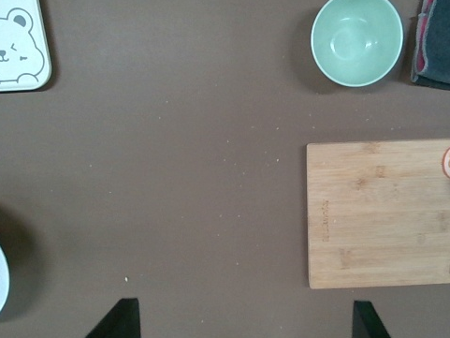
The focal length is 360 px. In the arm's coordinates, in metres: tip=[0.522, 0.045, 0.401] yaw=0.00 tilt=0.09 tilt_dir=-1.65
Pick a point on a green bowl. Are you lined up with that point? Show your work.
Green bowl: at (357, 26)
Spot straight below the gripper: (265, 163)
Offset right in the image ≈ 0.132 m
Offset up in the image ≈ 0.193 m
Image right, in the arm's axes = (cos(yaw), sin(yaw)) = (cos(0.00), sin(0.00)) = (1.000, 0.000)
Image up, in the arm's axes = (-sin(yaw), cos(yaw)) = (0.000, 1.000)
Move = offset right * image right + offset up * image up = 0.132 * (1.000, 0.000) + 0.193 * (0.000, 1.000) = (0.132, 0.193) m
New position = tip + move = (0.522, 0.045) + (0.132, 0.193) = (0.654, 0.238) m
Distance to move = sqrt(0.132^2 + 0.193^2) = 0.234 m
Lined up (within 0.02 m)? 0.234 >= 0.02, so no
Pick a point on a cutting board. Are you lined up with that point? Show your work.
Cutting board: at (384, 208)
Spot straight below the gripper: (265, 163)
Offset right in the image ≈ 0.185 m
Offset up in the image ≈ -0.072 m
Image right, in the arm's axes = (cos(yaw), sin(yaw)) = (cos(0.00), sin(0.00)) = (1.000, 0.000)
Image up, in the arm's axes = (-sin(yaw), cos(yaw)) = (0.000, 1.000)
Move = offset right * image right + offset up * image up = 0.185 * (1.000, 0.000) + (-0.072) * (0.000, 1.000) = (0.185, -0.072) m
New position = tip + move = (0.522, 0.045) + (0.185, -0.072) = (0.707, -0.027) m
Distance to move = sqrt(0.185^2 + (-0.072)^2) = 0.199 m
Lined up (within 0.02 m)? 0.199 >= 0.02, so no
